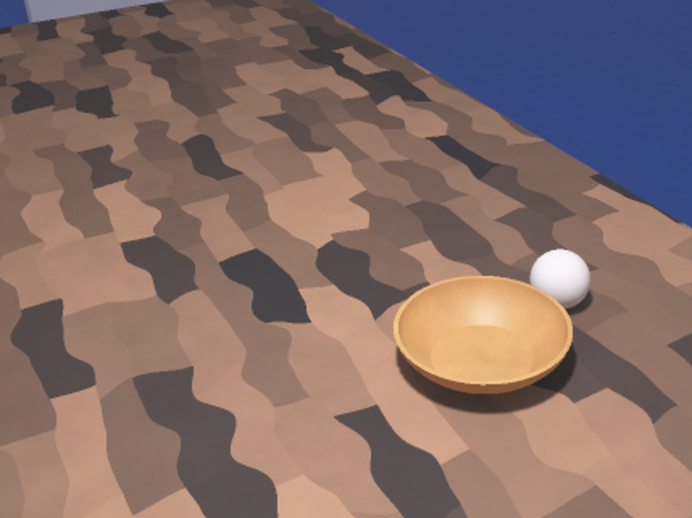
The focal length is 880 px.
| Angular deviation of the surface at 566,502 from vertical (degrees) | 90 |
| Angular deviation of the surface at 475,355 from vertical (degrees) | 90 |
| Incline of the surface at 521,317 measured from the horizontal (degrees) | 43 |
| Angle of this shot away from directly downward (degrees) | 58 |
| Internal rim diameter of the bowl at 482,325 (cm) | 15 |
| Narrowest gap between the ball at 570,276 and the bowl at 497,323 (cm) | 1 |
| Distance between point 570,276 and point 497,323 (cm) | 8 |
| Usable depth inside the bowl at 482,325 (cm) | 3 |
